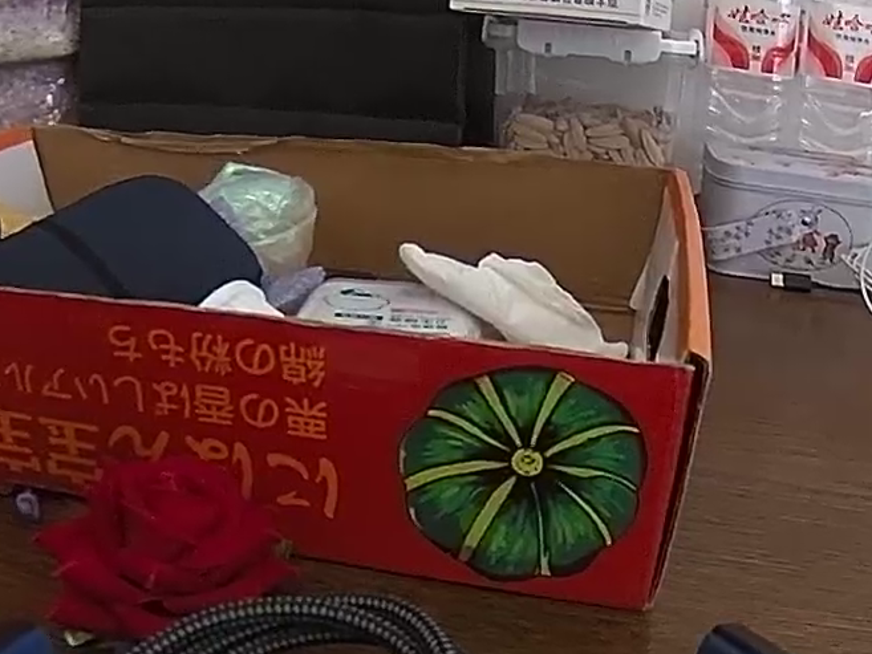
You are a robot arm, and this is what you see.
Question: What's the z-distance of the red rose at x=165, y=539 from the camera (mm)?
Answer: 220 mm

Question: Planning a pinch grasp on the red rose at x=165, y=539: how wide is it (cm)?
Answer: 4.9 cm

